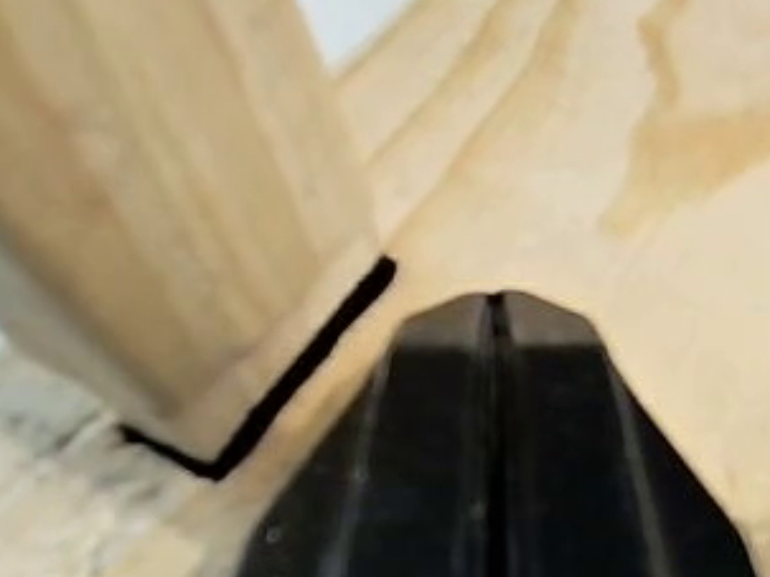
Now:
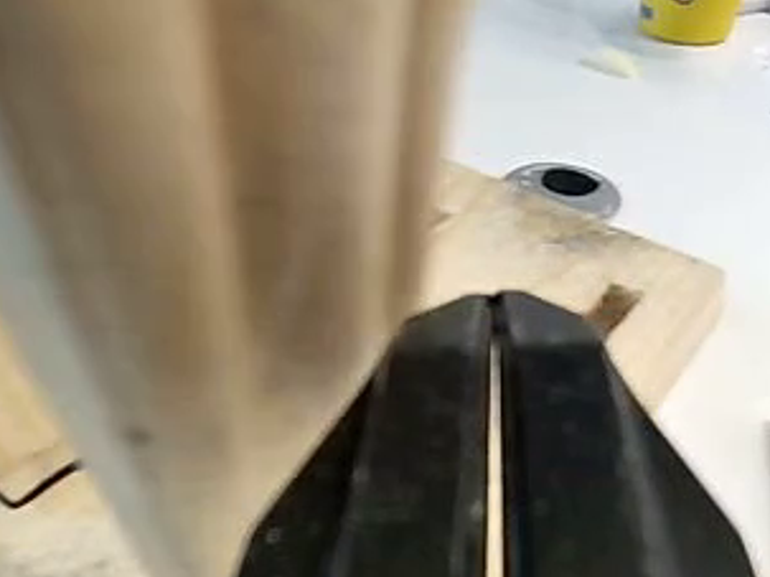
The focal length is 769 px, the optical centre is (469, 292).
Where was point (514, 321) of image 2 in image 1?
on the gripper
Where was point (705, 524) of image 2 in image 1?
on the gripper
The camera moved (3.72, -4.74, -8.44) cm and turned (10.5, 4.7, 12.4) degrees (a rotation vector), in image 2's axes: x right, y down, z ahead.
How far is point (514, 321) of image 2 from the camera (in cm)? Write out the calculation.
Same point in image 1: it moves with the camera, so can't triangulate
Estimated depth ≈ 8.7 cm
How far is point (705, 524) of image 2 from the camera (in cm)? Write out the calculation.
Same point in image 1: it moves with the camera, so can't triangulate
Estimated depth ≈ 6.4 cm
